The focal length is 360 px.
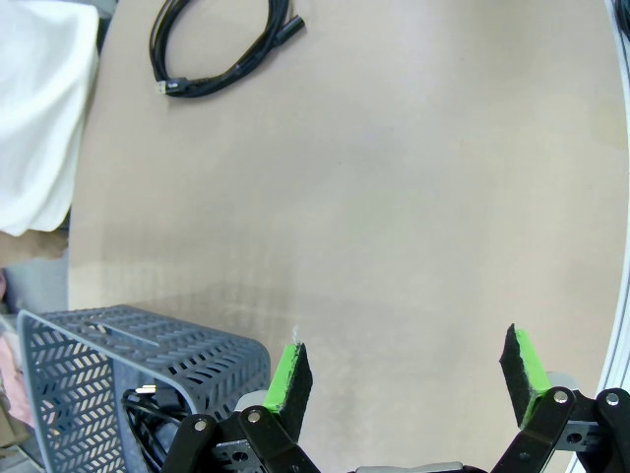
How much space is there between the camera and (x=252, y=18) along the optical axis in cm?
30.6

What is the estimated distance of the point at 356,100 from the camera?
0.280 metres

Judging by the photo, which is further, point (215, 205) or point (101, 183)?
point (101, 183)

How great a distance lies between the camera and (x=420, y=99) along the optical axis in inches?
10.46

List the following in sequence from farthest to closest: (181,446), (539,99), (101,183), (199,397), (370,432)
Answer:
1. (101,183)
2. (370,432)
3. (539,99)
4. (199,397)
5. (181,446)

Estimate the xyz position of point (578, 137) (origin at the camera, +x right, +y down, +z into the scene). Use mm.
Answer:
(216, -86, 229)

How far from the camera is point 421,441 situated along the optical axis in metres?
0.269

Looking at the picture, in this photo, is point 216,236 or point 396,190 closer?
point 396,190

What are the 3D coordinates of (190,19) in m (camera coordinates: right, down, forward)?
(-0.140, -0.250, 0.328)

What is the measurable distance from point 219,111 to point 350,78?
128 millimetres

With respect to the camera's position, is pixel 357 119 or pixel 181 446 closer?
pixel 181 446

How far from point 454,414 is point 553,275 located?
14.1 centimetres

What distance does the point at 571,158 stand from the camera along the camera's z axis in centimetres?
23.2

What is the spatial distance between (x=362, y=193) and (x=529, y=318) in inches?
6.67

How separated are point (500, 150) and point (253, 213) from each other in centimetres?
21.3

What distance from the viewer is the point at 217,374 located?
0.726 ft

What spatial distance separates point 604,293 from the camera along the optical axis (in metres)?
0.225

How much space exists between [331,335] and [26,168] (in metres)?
0.429

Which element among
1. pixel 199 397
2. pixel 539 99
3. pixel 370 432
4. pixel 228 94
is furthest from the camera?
pixel 228 94

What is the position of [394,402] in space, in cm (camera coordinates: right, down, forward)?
(6.6, 13.5, 27.6)

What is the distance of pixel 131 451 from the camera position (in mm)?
360

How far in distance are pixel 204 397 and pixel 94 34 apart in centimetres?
45.1

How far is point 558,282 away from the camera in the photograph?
23.8cm
